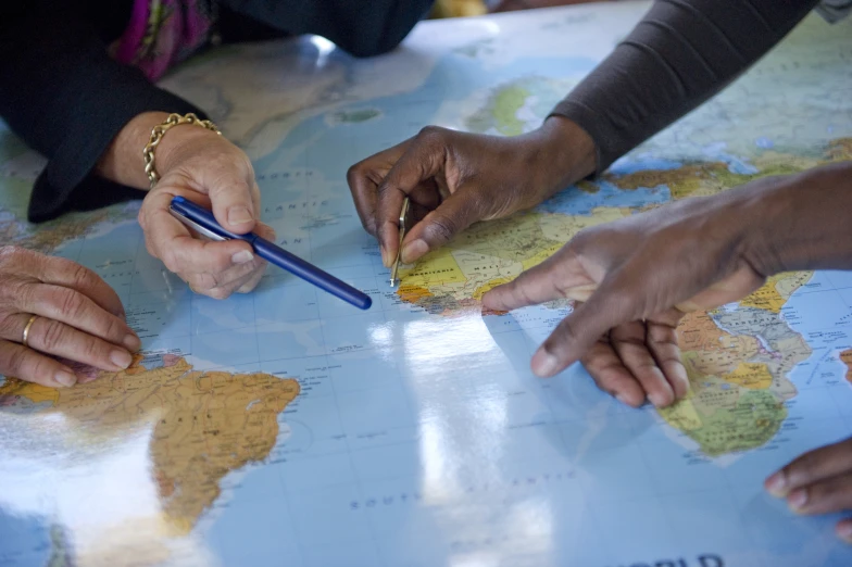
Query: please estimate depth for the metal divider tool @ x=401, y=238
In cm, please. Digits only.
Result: 74
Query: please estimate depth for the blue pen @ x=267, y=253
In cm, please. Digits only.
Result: 69
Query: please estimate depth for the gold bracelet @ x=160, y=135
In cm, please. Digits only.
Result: 77
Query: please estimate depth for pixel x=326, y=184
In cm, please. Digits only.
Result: 82
